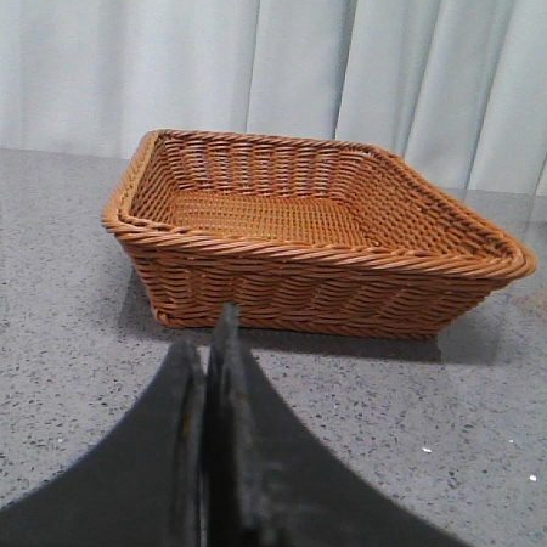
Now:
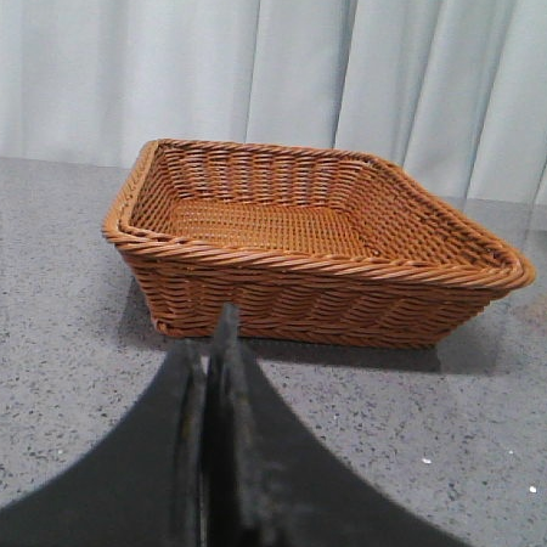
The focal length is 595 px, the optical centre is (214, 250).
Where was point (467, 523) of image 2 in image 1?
[467, 511]
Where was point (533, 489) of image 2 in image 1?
[533, 477]
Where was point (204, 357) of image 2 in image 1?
[204, 350]
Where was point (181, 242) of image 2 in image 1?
[181, 232]
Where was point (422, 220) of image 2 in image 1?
[423, 211]
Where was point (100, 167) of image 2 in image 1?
[100, 158]
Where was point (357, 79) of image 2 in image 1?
[358, 70]
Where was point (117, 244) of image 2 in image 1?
[117, 234]
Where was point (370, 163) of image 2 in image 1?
[370, 154]
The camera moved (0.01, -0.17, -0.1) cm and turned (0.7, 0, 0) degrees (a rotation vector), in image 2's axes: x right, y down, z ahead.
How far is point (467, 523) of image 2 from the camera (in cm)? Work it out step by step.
Match in image 1: (467, 511)
Lens distortion: small
With the camera's turn undone = (467, 511) rotated by (-0.7, 0, 0) degrees = (468, 520)
Parallax in y = 520 - 523 = -3 px, too small to triangulate
Depth ≈ 23.3 cm
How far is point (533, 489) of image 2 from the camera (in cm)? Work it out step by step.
Match in image 1: (533, 477)
Lens distortion: small
With the camera's turn undone = (533, 477) rotated by (-0.7, 0, 0) degrees = (535, 485)
Parallax in y = 485 - 489 = -4 px, too small to triangulate
Depth ≈ 25.5 cm
